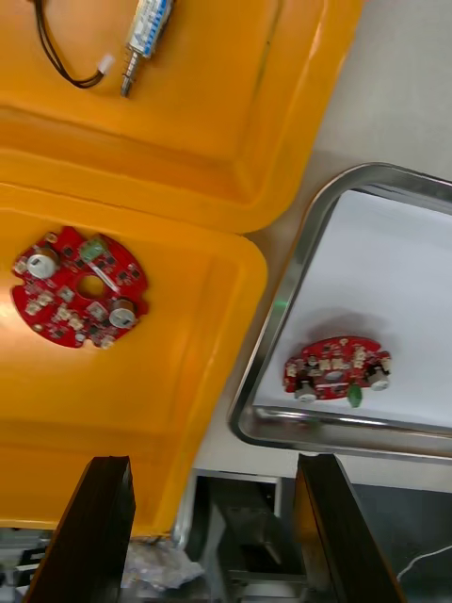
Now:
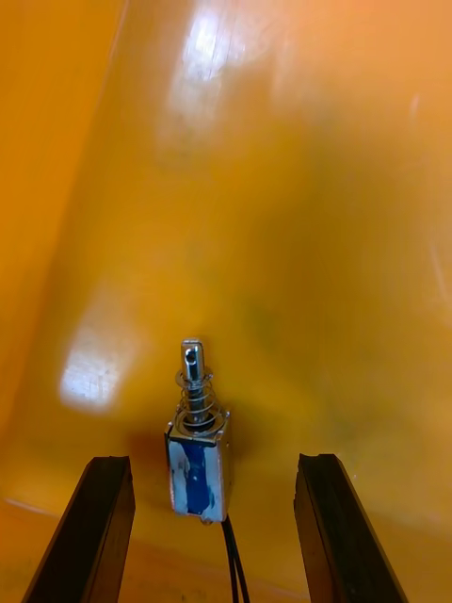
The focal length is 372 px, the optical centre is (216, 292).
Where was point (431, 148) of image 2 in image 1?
out of view
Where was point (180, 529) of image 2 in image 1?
out of view
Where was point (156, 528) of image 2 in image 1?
out of view
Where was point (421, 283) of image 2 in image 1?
out of view
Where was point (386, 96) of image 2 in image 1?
out of view
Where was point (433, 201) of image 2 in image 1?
out of view
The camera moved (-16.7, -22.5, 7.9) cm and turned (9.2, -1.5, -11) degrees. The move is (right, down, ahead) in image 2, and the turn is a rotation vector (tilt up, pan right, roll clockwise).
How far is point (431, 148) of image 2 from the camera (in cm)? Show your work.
In image 1: out of view, so can't triangulate
Depth ≈ 7.7 cm
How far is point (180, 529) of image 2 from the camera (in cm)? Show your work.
In image 1: out of view, so can't triangulate
Depth ≈ 12.8 cm
